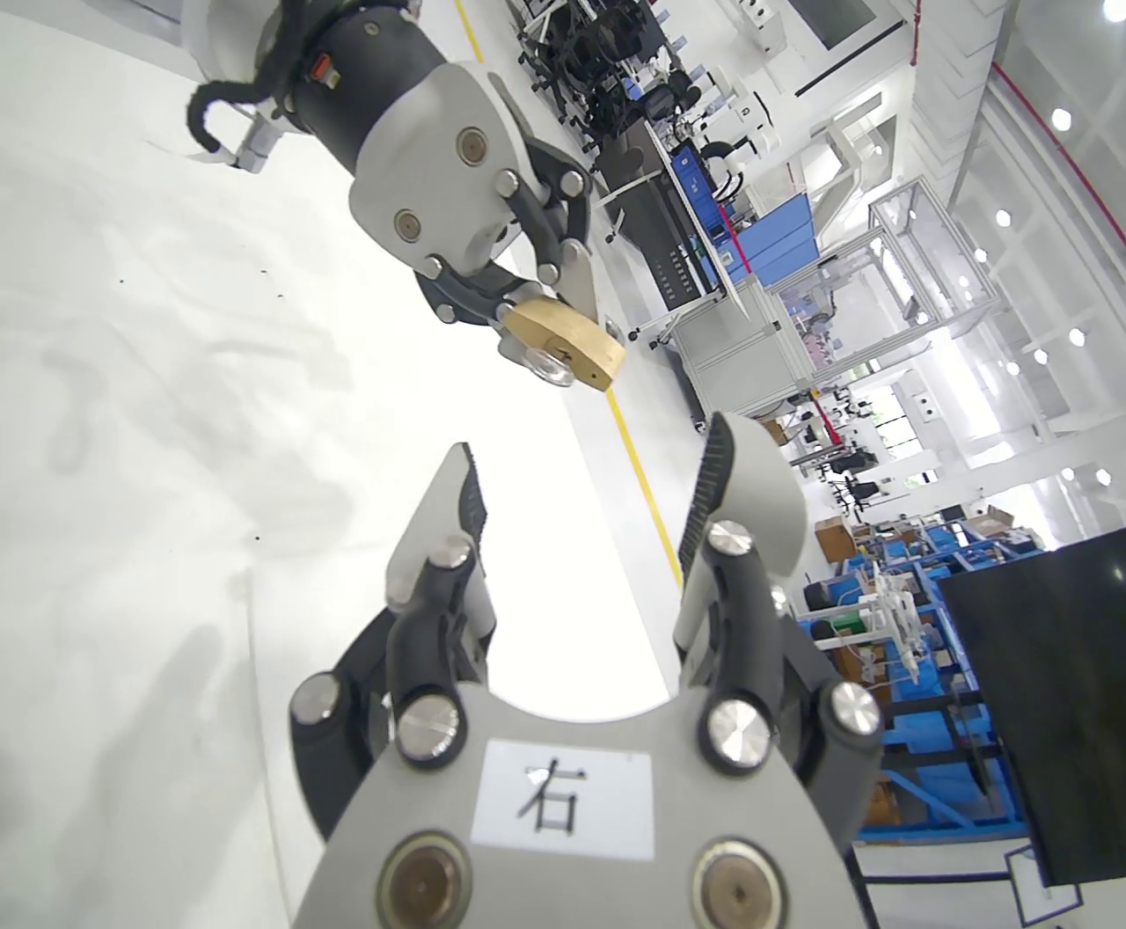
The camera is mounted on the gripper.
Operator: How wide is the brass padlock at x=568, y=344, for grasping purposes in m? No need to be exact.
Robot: 0.02 m
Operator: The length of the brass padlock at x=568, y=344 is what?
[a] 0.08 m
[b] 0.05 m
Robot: b
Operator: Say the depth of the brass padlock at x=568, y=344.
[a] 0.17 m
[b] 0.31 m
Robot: a
